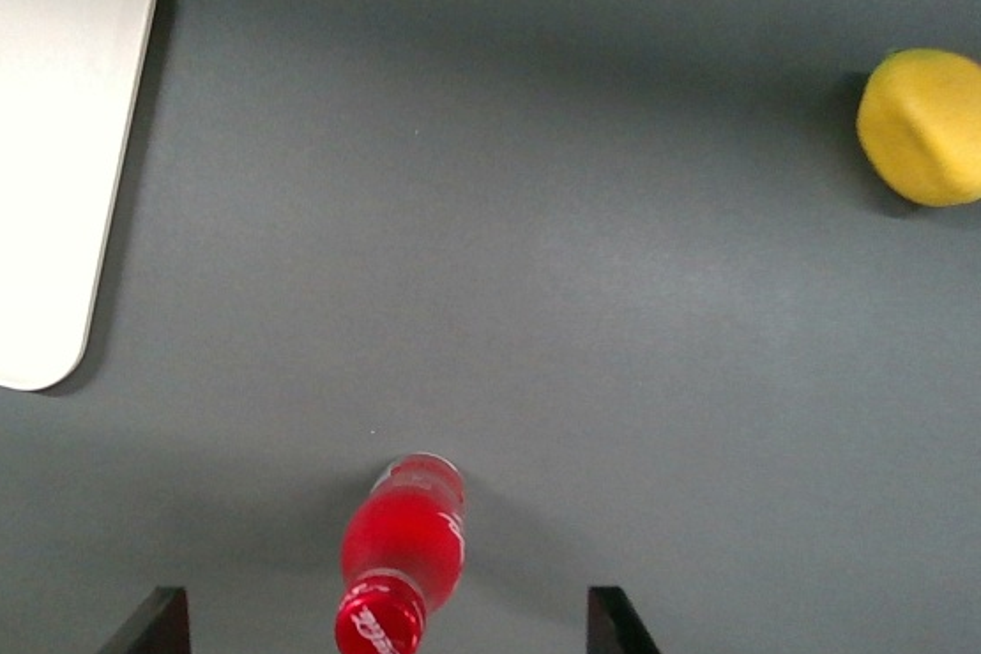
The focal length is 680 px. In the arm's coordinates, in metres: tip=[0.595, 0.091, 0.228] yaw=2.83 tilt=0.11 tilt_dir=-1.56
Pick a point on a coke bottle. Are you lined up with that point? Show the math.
Coke bottle: pixel (377, 554)
Where the gripper would land: (416, 476)
Offset right in the picture ~ -0.011 m
Offset up in the picture ~ -0.017 m
Picture right, in the arm's axes = (cos(yaw), sin(yaw)) = (cos(2.83), sin(2.83)) = (-0.952, 0.307)
Picture up, in the arm's axes = (-sin(yaw), cos(yaw)) = (-0.307, -0.952)
Move = offset right * picture right + offset up * picture up = -0.011 * (-0.952, 0.307) + (-0.017) * (-0.307, -0.952) = (0.016, 0.013) m
Target = tip + move = (0.595, 0.091) + (0.016, 0.013) = (0.611, 0.104) m
Distance to move = sqrt(0.016**2 + 0.013**2) = 0.021 m
Lined up (within 0.02 m)? 0.021 >= 0.02, so no
